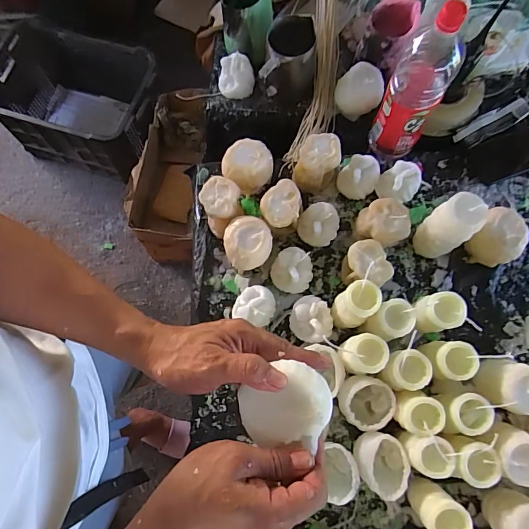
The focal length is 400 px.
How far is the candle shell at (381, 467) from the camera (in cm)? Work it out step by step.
Opposite edges: (381, 432), (381, 500)
True size ≈ 9.5 cm
Size in pixels = 500 - 432 = 68 px
Depth = focal length × true size / size in pixels = 400 × 9.5 / 68 = 55.9 cm
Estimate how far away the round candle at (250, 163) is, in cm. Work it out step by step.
Opposite edges: (248, 138), (248, 195)
True size ≈ 9.5 cm
Size in pixels = 195 - 138 = 57 px
Depth = focal length × true size / size in pixels = 400 × 9.5 / 57 = 66.7 cm
